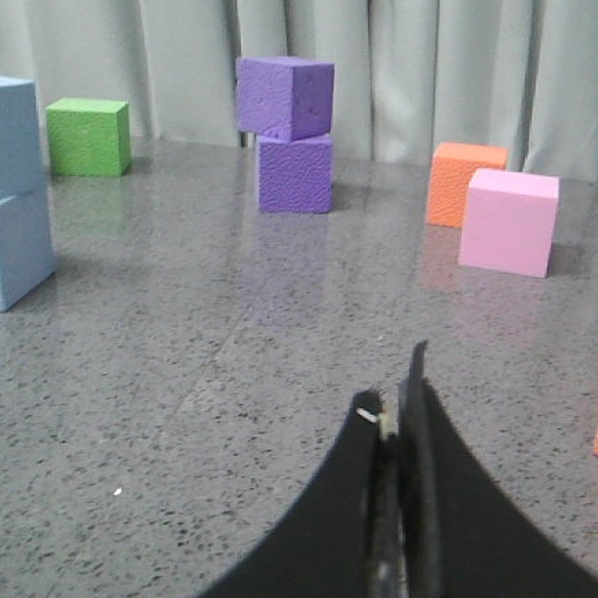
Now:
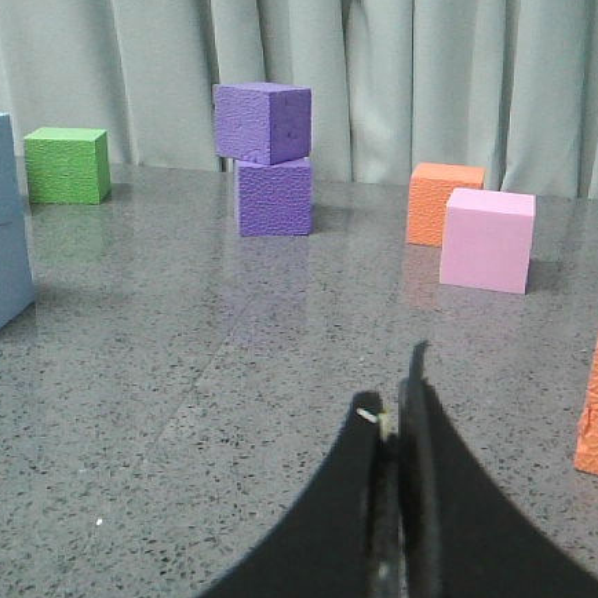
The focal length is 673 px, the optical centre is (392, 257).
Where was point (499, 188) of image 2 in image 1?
[521, 169]
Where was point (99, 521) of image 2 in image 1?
[118, 491]
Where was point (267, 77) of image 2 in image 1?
[290, 52]
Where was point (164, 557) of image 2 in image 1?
[182, 529]
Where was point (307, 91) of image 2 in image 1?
[331, 66]
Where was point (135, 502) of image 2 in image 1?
[154, 473]
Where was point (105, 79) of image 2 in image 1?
[127, 51]
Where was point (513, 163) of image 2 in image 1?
[535, 145]
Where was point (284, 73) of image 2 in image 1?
[307, 48]
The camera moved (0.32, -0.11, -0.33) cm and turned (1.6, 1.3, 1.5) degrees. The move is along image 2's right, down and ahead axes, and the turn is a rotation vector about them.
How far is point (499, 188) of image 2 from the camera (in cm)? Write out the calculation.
Same point in image 1: (521, 169)
Lens distortion: small
Corrected for the turn = (521, 169) rotated by (-1.6, -1.3, -1.5) degrees = (503, 185)
Disparity in x = 503 - 499 = 4 px, too small to triangulate
Depth ≈ 76.8 cm
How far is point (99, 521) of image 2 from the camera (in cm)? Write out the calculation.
Same point in image 1: (118, 491)
Lens distortion: small
Corrected for the turn = (118, 491) rotated by (-1.6, -1.3, -1.5) degrees = (104, 522)
Disparity in x = 104 - 99 = 5 px, too small to triangulate
Depth ≈ 24.4 cm
